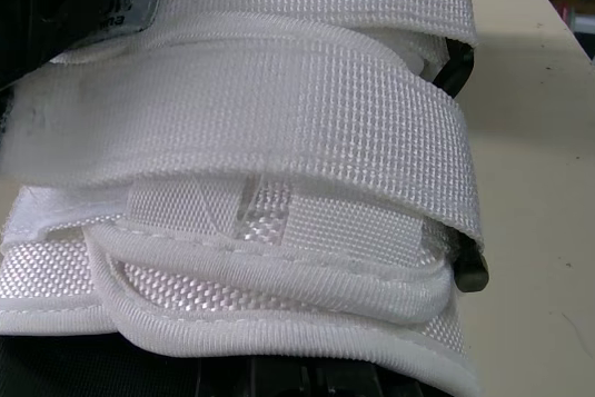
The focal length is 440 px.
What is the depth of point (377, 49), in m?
0.073
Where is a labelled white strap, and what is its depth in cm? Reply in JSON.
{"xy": [316, 102], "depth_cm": 6.6}
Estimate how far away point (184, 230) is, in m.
0.065
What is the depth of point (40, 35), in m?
0.064
